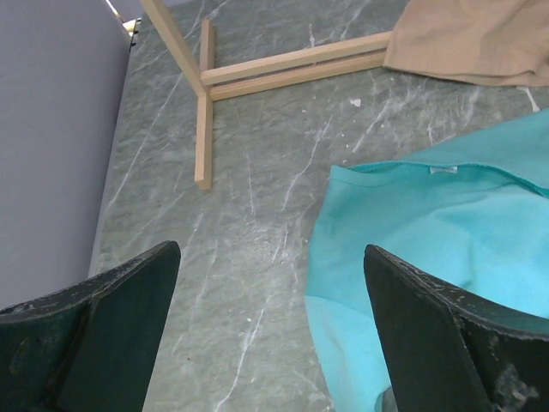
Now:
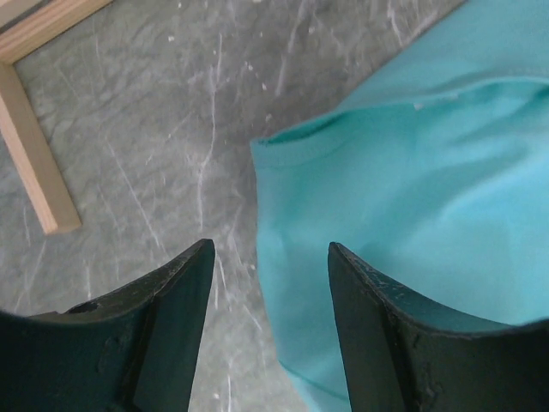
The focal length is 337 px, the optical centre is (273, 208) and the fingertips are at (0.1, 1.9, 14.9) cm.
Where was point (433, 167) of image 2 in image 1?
[433, 204]
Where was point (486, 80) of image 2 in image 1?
[472, 162]
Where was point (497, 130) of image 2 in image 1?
[475, 191]
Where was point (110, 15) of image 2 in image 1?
[275, 93]
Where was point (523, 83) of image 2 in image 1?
[493, 170]
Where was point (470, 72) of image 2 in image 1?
[465, 161]
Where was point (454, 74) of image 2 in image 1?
[456, 160]
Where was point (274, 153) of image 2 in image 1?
[346, 175]
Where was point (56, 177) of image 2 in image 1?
[209, 159]
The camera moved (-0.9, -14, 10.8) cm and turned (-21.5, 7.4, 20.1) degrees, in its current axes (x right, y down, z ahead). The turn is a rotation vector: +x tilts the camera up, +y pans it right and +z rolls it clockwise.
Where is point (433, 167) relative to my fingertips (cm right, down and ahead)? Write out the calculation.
Same point in image 1: (433, 204)
Lens distortion: small
Corrected for the turn = (433, 204) rotated by (21.5, -7.4, -20.1) degrees = (362, 24)
Shift in y = 24 − 167 = -143 px
Pixels from centre = 24 − 208 = -184 px
Depth = (focal length × move down − pixels from centre × move ahead) ÷ shift = (337 × (-14) − (-184) × 10.8) ÷ (-143) = (-4718 − (-1987.2)) ÷ (-143) = -2730.8 ÷ (-143) = 19.1 cm
Right of the camera = (x − centre x) × depth ÷ focal length = (433 − 273) × 19.1 ÷ 337 = 9.1 cm
Down from the camera = (y − centre y) × depth ÷ focal length = (167 − 208) × 19.1 ÷ 337 = -2.3 cm
Offset = (right, down, depth) − fingertips = (9.1, -2.3, 19.1) − (0.1, 1.9, 14.9) = (9.0, -4.2, 4.2) cm
Between the fingers? no
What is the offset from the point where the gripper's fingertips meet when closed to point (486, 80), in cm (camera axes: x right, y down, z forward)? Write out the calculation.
Same point in image 1: (472, 162)
Lens distortion: small
Corrected for the turn = (472, 162) rotated by (21.5, -7.4, -20.1) degrees = (392, -40)
Shift in y = -40 − 80 = -120 px
Pixels from centre = -40 − 208 = -248 px
Depth = (focal length × move down − pixels from centre × move ahead) ÷ shift = (337 × (-14) − (-248) × 10.8) ÷ (-120) = (-4718 − (-2678.4)) ÷ (-120) = -2039.6 ÷ (-120) = 17.0 cm
Right of the camera ≈ 10.9 cm
Down from the camera ≈ -6.5 cm
Offset = (right, down, depth) − fingertips = (10.9, -6.5, 17.0) − (0.1, 1.9, 14.9) = (10.8, -8.4, 2.1) cm
Between the fingers? no
